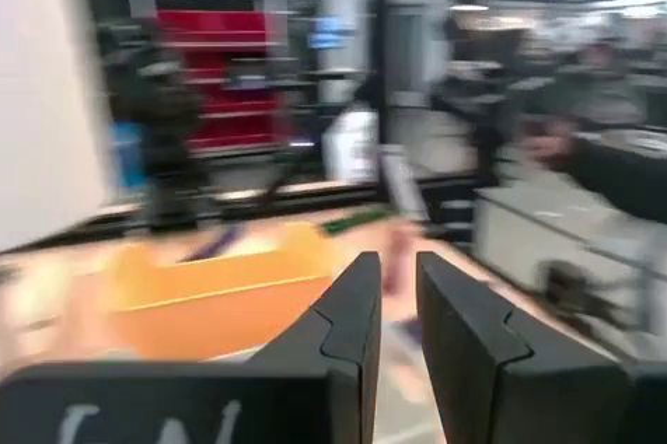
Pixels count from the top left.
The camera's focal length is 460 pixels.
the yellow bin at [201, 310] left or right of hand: left
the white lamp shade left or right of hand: left
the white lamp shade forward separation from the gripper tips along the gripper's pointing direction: 11.3 cm
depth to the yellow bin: 36.0 cm
